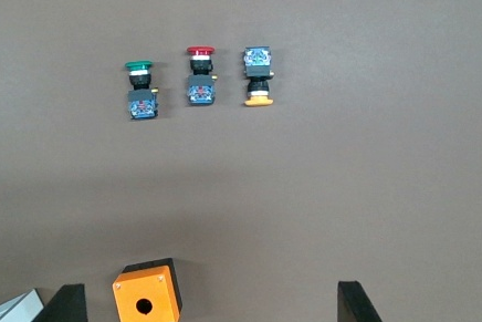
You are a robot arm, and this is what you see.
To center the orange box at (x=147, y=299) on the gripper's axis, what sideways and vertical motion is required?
Go 10.9 cm left and 20.4 cm down.
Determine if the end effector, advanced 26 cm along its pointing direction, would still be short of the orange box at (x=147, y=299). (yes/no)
yes
